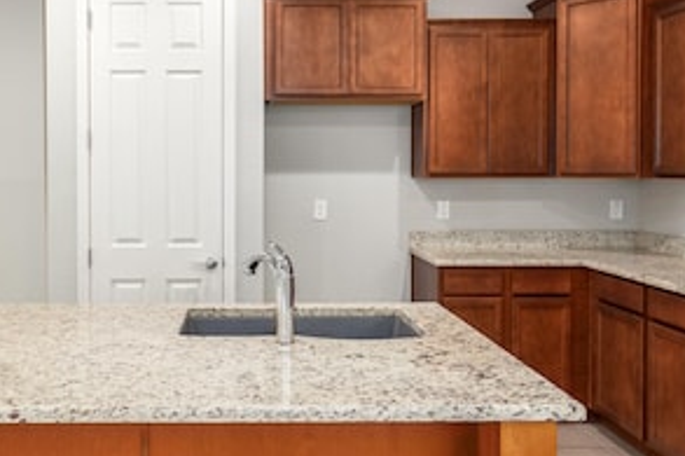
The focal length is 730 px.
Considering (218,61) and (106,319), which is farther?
(218,61)

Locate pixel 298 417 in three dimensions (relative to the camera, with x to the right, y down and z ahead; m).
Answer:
(-0.09, 0.37, 1.46)

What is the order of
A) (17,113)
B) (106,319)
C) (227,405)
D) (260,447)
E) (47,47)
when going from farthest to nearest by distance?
1. (17,113)
2. (47,47)
3. (106,319)
4. (260,447)
5. (227,405)

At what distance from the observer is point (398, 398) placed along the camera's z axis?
1.53m

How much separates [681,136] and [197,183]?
7.84 ft

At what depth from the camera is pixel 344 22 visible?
4013 mm

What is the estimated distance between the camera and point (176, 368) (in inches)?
67.2

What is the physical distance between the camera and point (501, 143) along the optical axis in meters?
4.31

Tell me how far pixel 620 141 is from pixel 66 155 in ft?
9.53

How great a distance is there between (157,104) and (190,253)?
787 millimetres

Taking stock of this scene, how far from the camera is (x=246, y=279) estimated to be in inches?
152

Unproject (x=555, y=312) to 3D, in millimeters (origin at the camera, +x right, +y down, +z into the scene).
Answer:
(1103, 438, 4108)

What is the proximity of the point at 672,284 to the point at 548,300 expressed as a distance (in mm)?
837

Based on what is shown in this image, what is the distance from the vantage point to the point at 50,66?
11.4 feet

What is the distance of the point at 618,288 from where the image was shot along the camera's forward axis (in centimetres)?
382

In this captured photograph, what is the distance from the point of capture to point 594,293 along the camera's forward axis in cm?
404

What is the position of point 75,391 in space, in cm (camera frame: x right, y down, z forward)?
(-57, 34, 149)

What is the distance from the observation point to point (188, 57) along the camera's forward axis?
3610mm

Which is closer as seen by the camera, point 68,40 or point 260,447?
point 260,447

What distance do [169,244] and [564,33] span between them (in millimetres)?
2467

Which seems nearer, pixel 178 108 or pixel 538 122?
pixel 178 108

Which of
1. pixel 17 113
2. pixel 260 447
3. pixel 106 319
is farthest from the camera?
pixel 17 113

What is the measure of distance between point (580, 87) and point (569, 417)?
9.86 feet
